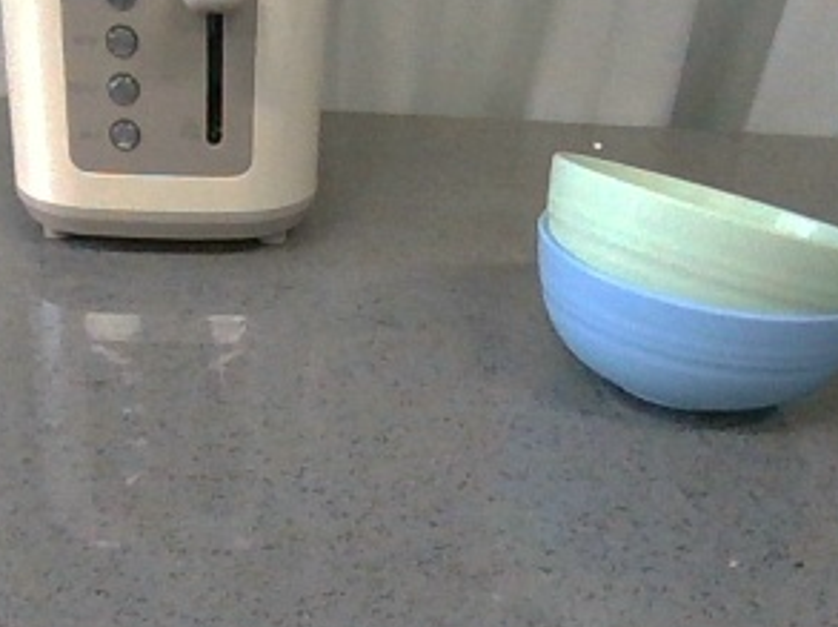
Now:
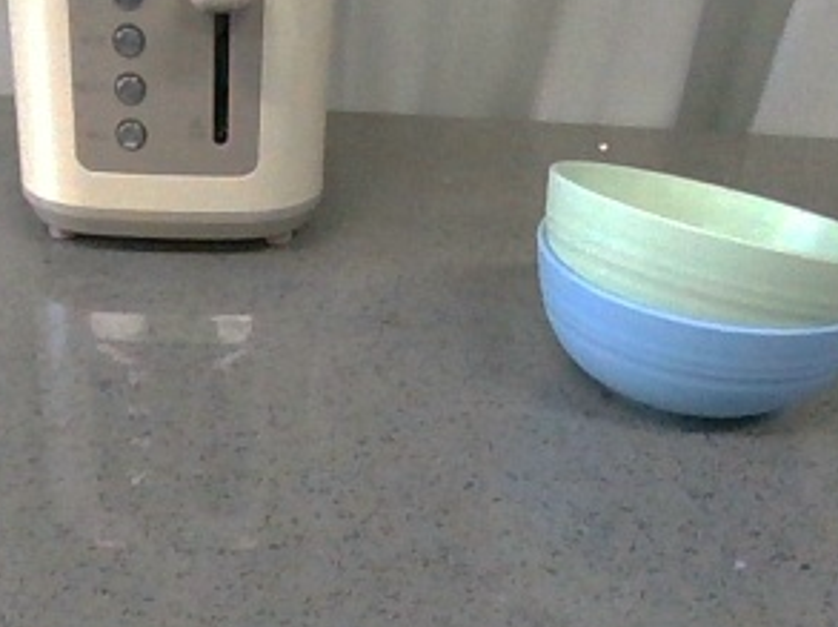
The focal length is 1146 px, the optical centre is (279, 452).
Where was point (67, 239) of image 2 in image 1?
[61, 239]
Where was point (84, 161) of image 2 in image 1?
[77, 162]
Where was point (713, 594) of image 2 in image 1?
[707, 592]
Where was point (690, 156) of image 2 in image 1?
[685, 154]
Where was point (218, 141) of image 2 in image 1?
[212, 141]
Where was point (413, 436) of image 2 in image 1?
[407, 436]
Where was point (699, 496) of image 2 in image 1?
[693, 495]
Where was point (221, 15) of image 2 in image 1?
[214, 15]
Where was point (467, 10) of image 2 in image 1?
[461, 9]
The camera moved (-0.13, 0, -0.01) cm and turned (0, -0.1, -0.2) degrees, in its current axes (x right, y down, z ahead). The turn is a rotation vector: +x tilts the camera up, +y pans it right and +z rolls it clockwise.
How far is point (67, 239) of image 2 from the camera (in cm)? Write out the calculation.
In image 1: (61, 239)
Lens distortion: small
Without the rotation = (61, 239) rotated by (0, 0.1, 0.2) degrees = (64, 238)
Disparity in x = 64 - 67 = -3 px, too small to triangulate
Depth ≈ 58.6 cm
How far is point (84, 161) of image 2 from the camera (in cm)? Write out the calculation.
In image 1: (77, 162)
Lens distortion: small
Without the rotation = (77, 162) rotated by (0, 0.1, 0.2) degrees = (80, 161)
Disparity in x = 80 - 84 = -4 px, too small to triangulate
Depth ≈ 53.2 cm
